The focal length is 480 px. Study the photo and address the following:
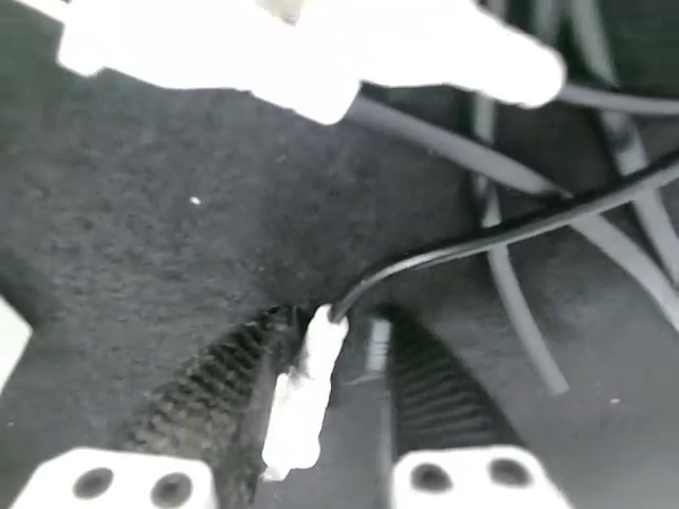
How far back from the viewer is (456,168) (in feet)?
0.283

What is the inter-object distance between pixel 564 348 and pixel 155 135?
107 mm

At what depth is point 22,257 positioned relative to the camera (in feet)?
0.318

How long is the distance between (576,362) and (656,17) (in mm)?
86

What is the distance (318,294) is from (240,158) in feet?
0.121

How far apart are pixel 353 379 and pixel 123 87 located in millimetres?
88

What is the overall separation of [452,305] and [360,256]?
0.027 meters

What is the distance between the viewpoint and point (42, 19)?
0.068 m

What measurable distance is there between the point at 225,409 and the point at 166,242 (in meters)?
0.034

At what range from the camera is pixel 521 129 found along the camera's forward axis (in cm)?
8.1

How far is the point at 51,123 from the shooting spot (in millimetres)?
79

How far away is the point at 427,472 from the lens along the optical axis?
0.077 m

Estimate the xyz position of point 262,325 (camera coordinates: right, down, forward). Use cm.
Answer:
(-1.6, 1.7, 11.0)

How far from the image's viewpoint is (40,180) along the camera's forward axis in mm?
86

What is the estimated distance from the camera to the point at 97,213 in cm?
9.1

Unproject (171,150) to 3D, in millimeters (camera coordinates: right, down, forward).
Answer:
(-28, -17, 82)

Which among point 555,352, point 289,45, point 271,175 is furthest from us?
point 555,352

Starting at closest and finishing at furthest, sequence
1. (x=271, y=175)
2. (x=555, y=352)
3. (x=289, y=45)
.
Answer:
1. (x=289, y=45)
2. (x=271, y=175)
3. (x=555, y=352)

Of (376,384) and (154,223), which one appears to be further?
(376,384)

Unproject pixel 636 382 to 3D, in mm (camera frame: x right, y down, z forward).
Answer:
(84, 37, 134)

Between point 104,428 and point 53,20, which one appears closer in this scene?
point 53,20

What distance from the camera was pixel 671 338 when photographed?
0.398 feet

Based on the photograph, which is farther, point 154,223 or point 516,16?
point 154,223
